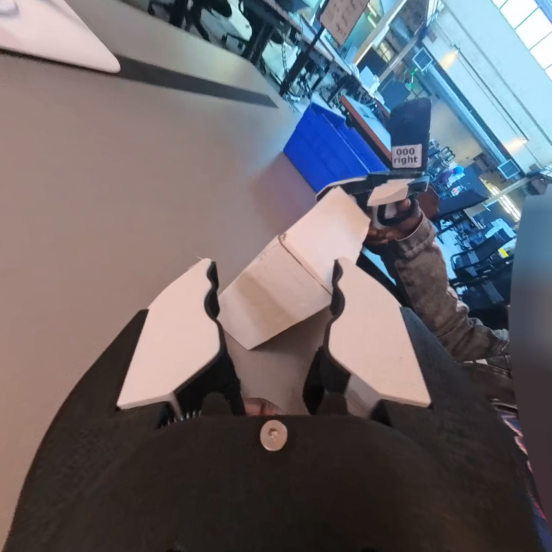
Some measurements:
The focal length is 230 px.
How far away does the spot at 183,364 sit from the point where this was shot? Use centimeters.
About 6.9 centimeters

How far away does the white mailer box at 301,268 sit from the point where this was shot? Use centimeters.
About 14.0 centimeters

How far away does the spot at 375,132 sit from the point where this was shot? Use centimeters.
About 157.9 centimeters

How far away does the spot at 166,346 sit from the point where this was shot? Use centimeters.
About 7.4 centimeters

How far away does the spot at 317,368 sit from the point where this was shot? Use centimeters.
About 24.0 centimeters

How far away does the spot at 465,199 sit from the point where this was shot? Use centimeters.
About 189.9 centimeters

